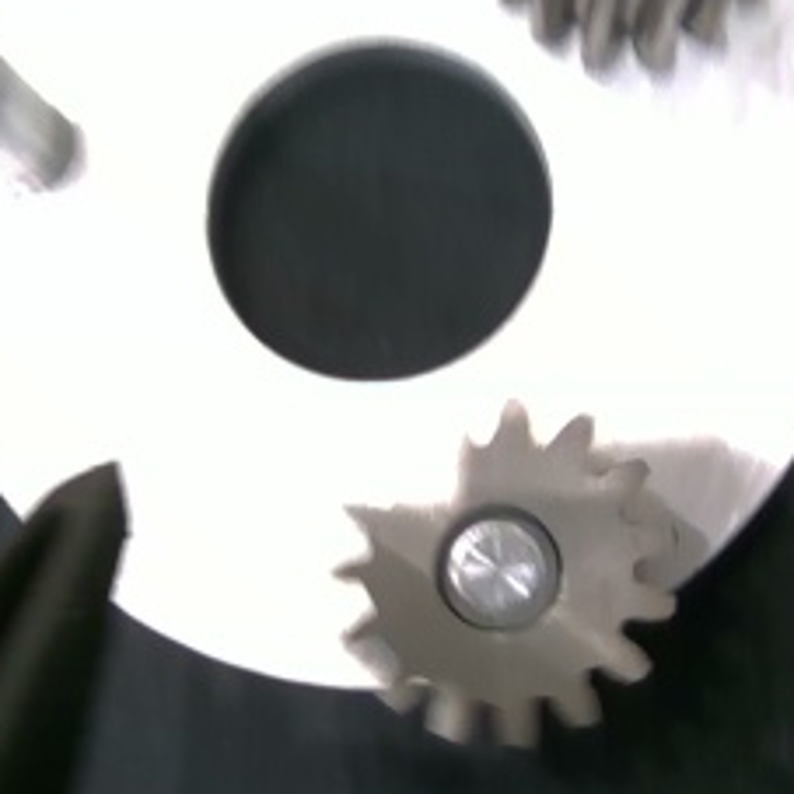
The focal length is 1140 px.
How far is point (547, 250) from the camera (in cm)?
16.1
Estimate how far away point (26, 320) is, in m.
0.168
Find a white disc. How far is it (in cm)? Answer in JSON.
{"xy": [159, 8], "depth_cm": 16.5}
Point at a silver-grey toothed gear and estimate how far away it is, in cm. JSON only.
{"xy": [501, 571], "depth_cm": 13.1}
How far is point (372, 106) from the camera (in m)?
0.170
